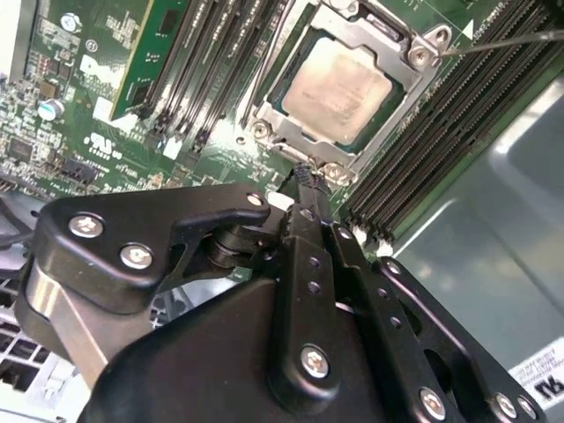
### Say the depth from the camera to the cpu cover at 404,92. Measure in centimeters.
17.1

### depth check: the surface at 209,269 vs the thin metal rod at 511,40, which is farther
thin metal rod at 511,40

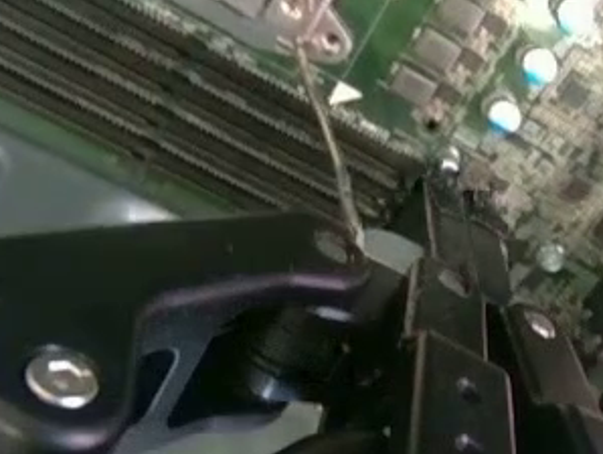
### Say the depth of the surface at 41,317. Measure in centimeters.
7.7

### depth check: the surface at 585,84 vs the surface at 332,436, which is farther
surface at 585,84

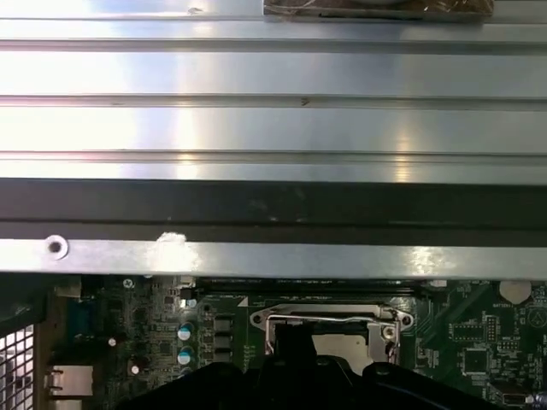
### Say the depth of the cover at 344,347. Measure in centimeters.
20.5

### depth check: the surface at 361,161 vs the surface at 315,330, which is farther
surface at 361,161

